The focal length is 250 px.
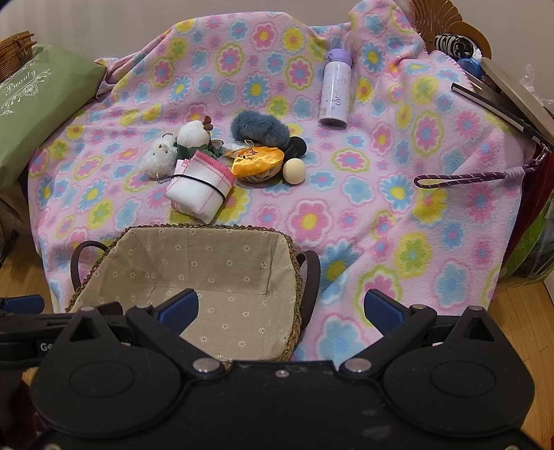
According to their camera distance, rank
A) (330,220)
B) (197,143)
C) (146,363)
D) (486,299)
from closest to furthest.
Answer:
(146,363)
(486,299)
(330,220)
(197,143)

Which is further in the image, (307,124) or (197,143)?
(307,124)

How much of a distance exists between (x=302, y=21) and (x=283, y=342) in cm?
65.6

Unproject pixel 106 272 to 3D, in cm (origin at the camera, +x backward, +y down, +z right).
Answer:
(-25.9, 5.5, -21.5)

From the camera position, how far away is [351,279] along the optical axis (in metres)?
0.30

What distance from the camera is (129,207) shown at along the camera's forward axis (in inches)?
13.82

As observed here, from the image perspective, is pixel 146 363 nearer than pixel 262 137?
Yes

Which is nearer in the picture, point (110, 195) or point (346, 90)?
point (110, 195)

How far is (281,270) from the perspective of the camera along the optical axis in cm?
28.8

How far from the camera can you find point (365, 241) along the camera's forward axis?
324mm

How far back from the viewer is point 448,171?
0.28 metres

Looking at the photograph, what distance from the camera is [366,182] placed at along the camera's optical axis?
0.38 m

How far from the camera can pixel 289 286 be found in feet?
0.85

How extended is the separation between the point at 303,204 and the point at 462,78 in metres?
0.35

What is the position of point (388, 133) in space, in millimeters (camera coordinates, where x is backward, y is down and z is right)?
(-428, -174, 193)

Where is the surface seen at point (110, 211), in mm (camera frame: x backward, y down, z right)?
(-345, -25, -274)

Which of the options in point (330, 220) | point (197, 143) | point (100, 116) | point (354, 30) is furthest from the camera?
point (100, 116)

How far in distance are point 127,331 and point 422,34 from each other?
73.3 cm

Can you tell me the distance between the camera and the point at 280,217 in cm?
34.3

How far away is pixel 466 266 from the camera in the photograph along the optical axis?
0.819 feet

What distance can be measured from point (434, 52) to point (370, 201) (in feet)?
1.18

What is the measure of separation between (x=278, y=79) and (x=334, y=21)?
0.23 metres

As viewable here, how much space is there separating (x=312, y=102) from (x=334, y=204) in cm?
31.3
